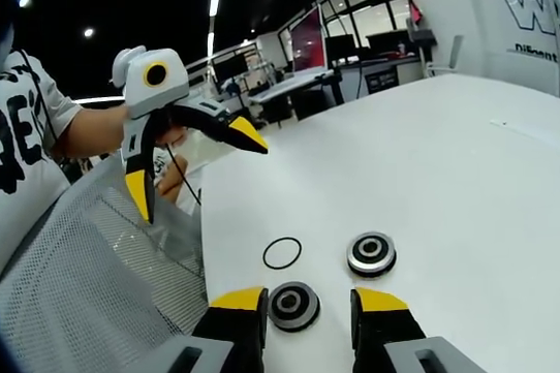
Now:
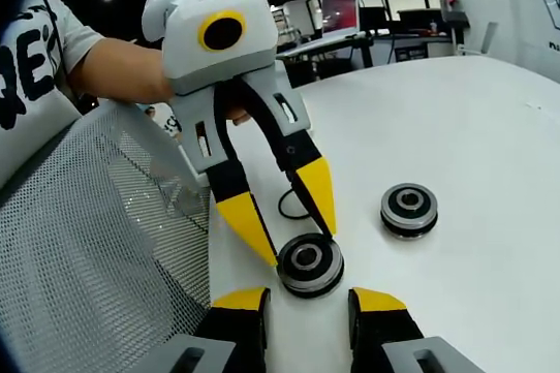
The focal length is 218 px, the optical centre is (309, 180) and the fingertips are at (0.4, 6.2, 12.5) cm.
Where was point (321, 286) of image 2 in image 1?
[303, 322]
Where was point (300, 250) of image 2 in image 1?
[283, 297]
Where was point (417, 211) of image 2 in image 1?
[378, 256]
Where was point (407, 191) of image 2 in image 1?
[368, 240]
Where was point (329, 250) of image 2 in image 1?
[306, 295]
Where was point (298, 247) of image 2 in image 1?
[281, 294]
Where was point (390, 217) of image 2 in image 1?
[354, 264]
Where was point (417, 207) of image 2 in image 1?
[377, 253]
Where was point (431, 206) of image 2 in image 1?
[389, 250]
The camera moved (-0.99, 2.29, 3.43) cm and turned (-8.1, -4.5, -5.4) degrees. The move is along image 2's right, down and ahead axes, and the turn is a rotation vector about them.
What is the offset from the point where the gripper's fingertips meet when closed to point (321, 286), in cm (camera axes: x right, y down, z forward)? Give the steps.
Same point in image 1: (303, 322)
Lens distortion: too large to triangulate
Depth by eye ≈ 11.6 cm
Right of the camera ≈ 0.7 cm
Down from the camera ≈ 6.1 cm
From the fingertips = (right, down, depth) - fingertips = (0.7, 6.1, 11.6) - (0.4, 6.2, 12.5) = (0.3, -0.1, -0.9) cm
Would the fingertips close on that exact spot? yes
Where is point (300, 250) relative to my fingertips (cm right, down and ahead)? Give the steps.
Same point in image 1: (283, 297)
Lens distortion: too large to triangulate
Depth by eye ≈ 13.5 cm
Right of the camera ≈ -0.6 cm
Down from the camera ≈ 4.5 cm
From the fingertips = (right, down, depth) - fingertips = (-0.6, 4.5, 13.5) - (0.4, 6.2, 12.5) = (-1.0, -1.7, 1.0) cm
Would the fingertips close on that exact spot? maybe
